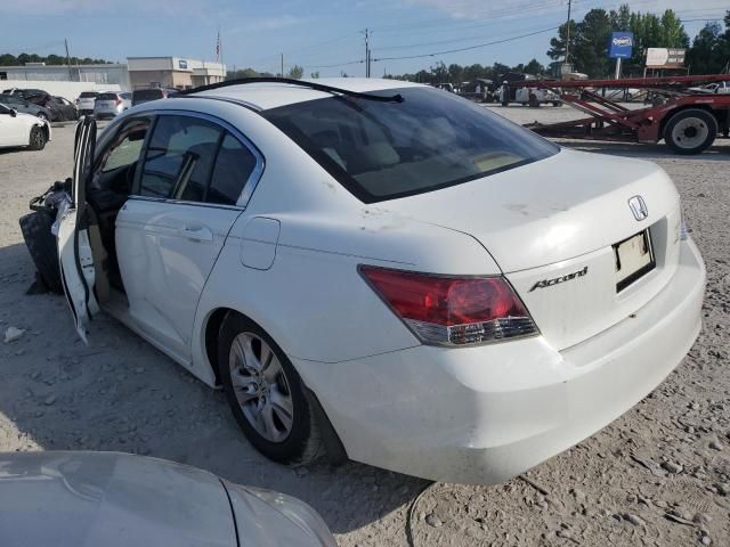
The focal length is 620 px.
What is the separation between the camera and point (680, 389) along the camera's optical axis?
10.9 ft

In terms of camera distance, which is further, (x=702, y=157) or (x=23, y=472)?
(x=702, y=157)

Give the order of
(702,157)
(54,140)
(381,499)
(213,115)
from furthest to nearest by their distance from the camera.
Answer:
(54,140) > (702,157) > (213,115) > (381,499)

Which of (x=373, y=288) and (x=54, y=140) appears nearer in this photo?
(x=373, y=288)

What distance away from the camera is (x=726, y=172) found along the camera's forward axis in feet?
34.8

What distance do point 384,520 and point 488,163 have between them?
1608 mm

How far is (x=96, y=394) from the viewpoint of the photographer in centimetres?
352

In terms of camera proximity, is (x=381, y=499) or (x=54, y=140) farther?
(x=54, y=140)

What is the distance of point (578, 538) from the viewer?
2332 millimetres

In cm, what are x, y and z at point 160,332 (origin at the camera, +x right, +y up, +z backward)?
(-113, -33, -345)

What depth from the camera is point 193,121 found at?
3279 mm

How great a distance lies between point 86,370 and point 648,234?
3.22 metres

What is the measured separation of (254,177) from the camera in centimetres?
275

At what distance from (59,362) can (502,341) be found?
3.04 metres

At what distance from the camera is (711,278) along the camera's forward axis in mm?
4891

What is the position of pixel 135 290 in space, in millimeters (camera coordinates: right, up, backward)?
(-1352, -97, -3664)

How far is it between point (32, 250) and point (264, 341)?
323cm

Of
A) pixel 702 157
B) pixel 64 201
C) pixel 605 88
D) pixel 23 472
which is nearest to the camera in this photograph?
pixel 23 472

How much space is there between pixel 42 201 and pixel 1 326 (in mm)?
1628

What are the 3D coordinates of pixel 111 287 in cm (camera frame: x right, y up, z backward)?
(-172, -10, -423)

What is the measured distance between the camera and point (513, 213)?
221 cm

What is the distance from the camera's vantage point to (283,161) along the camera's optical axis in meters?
2.65

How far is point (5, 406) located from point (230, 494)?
2.37 meters
